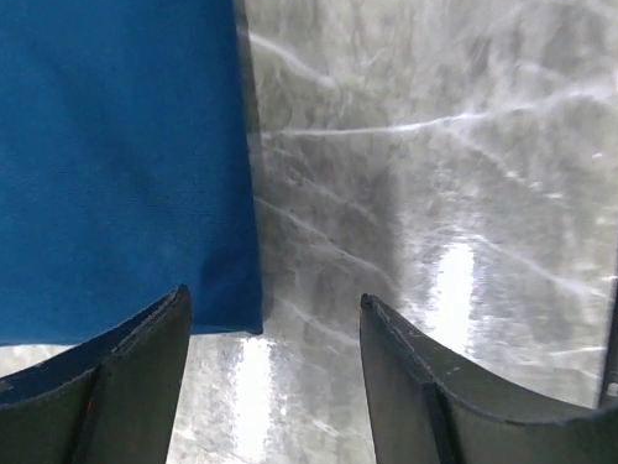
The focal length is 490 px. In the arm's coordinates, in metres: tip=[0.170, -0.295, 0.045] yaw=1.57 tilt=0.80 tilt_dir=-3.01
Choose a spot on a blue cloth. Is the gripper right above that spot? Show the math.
Blue cloth: at (77, 176)
Going straight down, the gripper lands at: (290, 286)
Offset right in the picture ≈ -0.082 m
Offset up in the picture ≈ 0.041 m
Picture right, in the arm's axes = (cos(yaw), sin(yaw)) = (cos(1.57), sin(1.57)) = (0.001, 1.000)
Picture up, in the arm's axes = (-sin(yaw), cos(yaw)) = (-1.000, 0.001)
Move = offset right × picture right + offset up × picture up = -0.082 × (0.001, 1.000) + 0.041 × (-1.000, 0.001) = (-0.041, -0.082) m
Target = tip + move = (0.170, -0.295) + (-0.041, -0.082) = (0.129, -0.377) m
Length of the move = √((-0.041)² + (-0.082)²) = 0.092 m
Lined up (within 0.02 m)? 0.092 ≥ 0.02, so no
